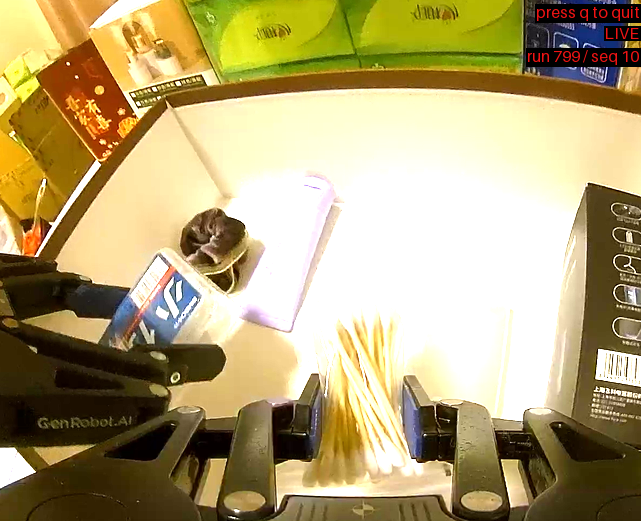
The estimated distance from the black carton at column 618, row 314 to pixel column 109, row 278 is 29 cm.
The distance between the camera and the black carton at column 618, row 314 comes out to 13 cm.
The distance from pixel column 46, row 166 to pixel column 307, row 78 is 99 cm.
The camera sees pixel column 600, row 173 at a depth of 19 cm.
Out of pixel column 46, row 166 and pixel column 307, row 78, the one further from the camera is pixel column 46, row 166.
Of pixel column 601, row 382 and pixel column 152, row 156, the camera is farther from pixel column 152, row 156.
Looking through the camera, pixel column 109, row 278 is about 25 cm away.
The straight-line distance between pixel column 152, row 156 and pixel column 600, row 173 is 30 cm.
